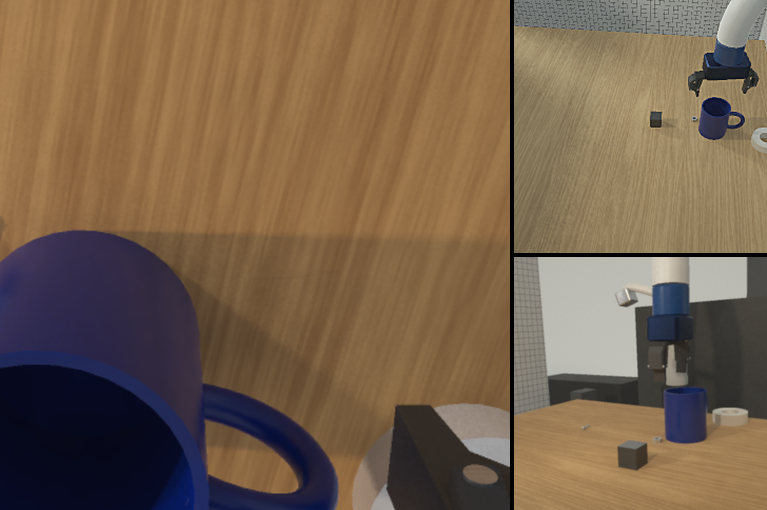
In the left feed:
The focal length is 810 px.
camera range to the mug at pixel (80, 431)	24.3cm.
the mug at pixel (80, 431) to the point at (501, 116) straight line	15.0cm.
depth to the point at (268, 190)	22.7cm.
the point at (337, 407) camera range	25.2cm.
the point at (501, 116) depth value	22.7cm.
